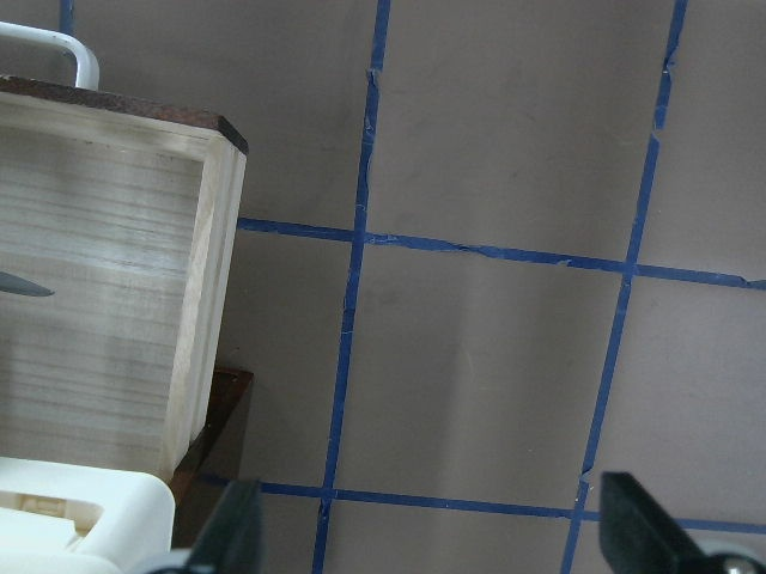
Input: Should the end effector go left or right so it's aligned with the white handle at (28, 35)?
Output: left
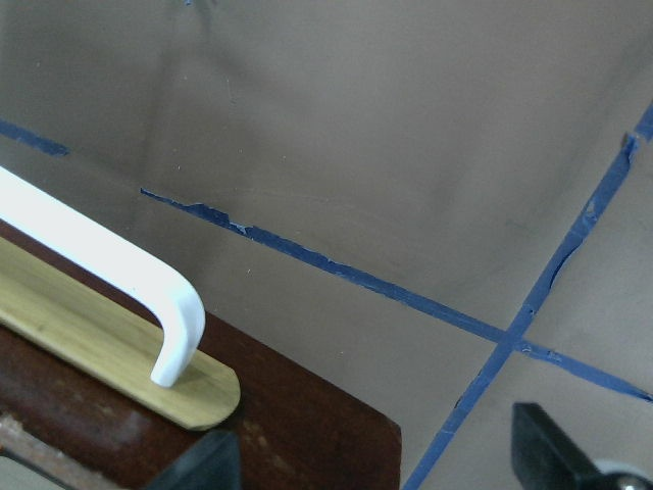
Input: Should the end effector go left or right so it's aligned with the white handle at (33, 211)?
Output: left
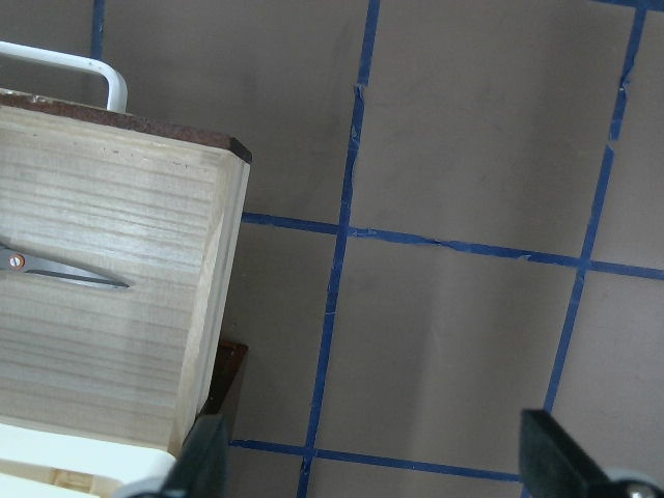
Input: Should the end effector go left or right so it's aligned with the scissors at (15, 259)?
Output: left
